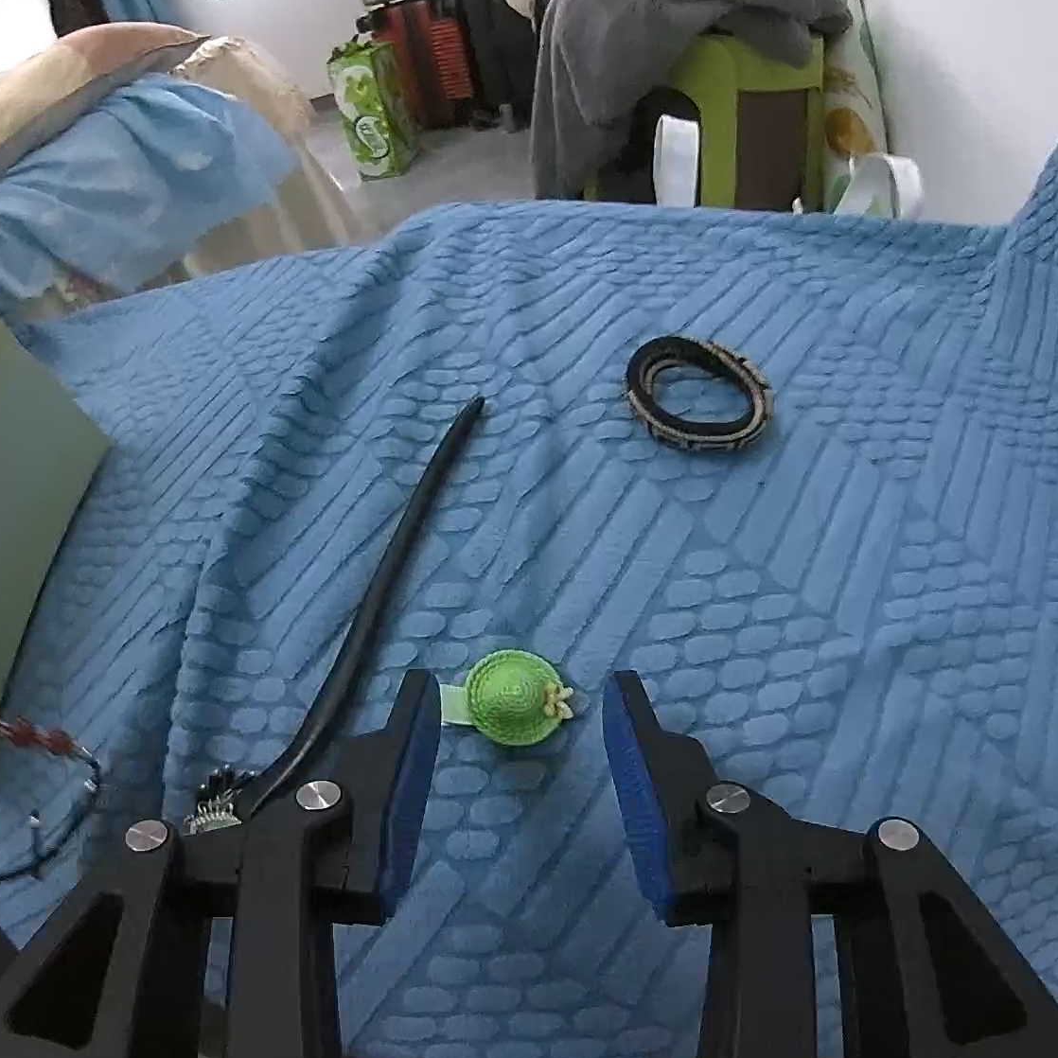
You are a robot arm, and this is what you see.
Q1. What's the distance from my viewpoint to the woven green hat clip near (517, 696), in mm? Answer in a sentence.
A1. The woven green hat clip near (517, 696) lies at roughly 139mm from the camera.

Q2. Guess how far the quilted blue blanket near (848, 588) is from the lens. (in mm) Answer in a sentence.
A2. Seen from the camera, the quilted blue blanket near (848, 588) lies at a depth of 150mm.

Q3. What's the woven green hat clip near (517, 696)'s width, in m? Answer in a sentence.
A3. The estimated width of the woven green hat clip near (517, 696) is 0.025m.

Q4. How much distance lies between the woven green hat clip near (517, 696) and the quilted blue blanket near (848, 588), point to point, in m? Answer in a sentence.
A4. The direct distance between the woven green hat clip near (517, 696) and the quilted blue blanket near (848, 588) works out to 0.101m.

